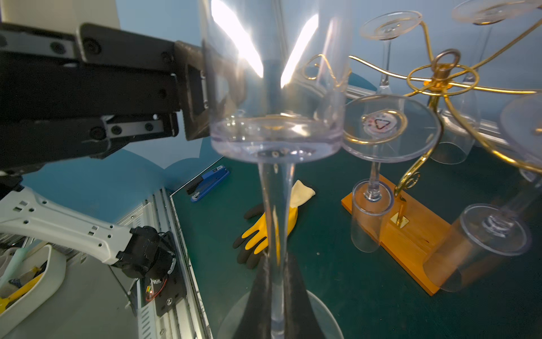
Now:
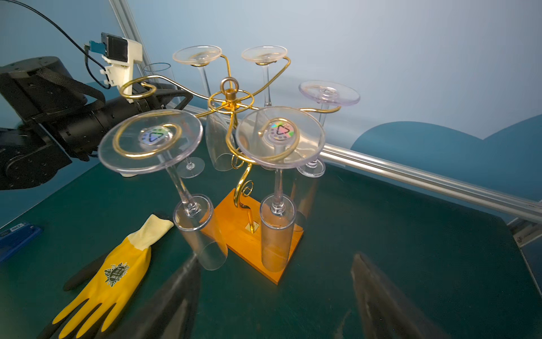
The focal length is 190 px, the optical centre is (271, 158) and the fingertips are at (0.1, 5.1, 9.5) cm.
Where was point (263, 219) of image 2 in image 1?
[466, 230]
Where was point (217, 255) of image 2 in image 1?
[373, 240]
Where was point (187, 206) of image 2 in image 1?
[372, 190]
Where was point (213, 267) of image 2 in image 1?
[364, 249]
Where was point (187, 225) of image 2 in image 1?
[367, 208]
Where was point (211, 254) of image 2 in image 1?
[368, 238]
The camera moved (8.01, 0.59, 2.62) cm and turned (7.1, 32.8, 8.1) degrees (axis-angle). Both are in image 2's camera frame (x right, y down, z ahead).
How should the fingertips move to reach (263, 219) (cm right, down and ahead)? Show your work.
Match in image 1: (466, 230)
Lens distortion: small
Corrected for the turn = (466, 230) rotated by (-7.1, -32.8, -8.1) degrees = (325, 217)
Disparity in x = 325 - 263 = 62 px
Pixels from centre = 325 - 271 = 54 px
Depth = (focal length · move right - pixels from centre · move ahead) / disparity = (190 · 8.01 - 54 · 2.62) / 62 = (1521.9 - 141.48) / 62 = 1380.42 / 62 = 22.3 cm
Right of the camera ≈ -1.0 cm
Down from the camera ≈ 6.6 cm
Offset = (right, down, depth) - fingertips = (-1.0, 6.6, 22.3) - (0.1, 5.1, 9.5) = (-1.1, 1.5, 12.8) cm
Would closing now pinch that exact spot? no
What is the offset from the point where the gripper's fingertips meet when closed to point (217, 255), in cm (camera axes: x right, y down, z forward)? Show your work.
Match in image 1: (373, 240)
Lens distortion: small
Corrected for the turn = (373, 240) rotated by (-7.1, -32.8, -8.1) degrees = (269, 250)
Disparity in x = 269 - 217 = 52 px
Pixels from centre = 269 - 271 = -2 px
Depth = (focal length · move right - pixels from centre · move ahead) / disparity = (190 · 8.01 - (-2) · 2.62) / 52 = (1521.9 - (-5.24)) / 52 = 1527.14 / 52 = 29.4 cm
Right of the camera ≈ -8.4 cm
Down from the camera ≈ 14.0 cm
Offset = (right, down, depth) - fingertips = (-8.4, 14.0, 29.4) - (0.1, 5.1, 9.5) = (-8.5, 8.9, 19.9) cm
Would closing now pinch that exact spot? no
